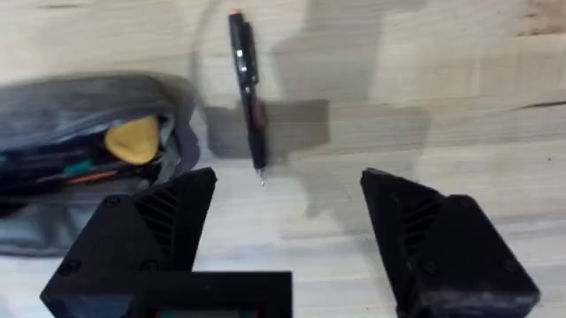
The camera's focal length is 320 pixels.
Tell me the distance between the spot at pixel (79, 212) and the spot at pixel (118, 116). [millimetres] ~95 mm
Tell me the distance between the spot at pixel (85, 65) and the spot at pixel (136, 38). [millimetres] ~50 mm
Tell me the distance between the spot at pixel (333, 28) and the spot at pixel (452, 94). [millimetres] ~115 mm
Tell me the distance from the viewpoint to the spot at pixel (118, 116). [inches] It's 8.1 in away.
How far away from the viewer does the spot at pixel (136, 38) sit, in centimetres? About 25.4 cm.
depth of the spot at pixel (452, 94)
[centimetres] The depth is 27.2 cm.
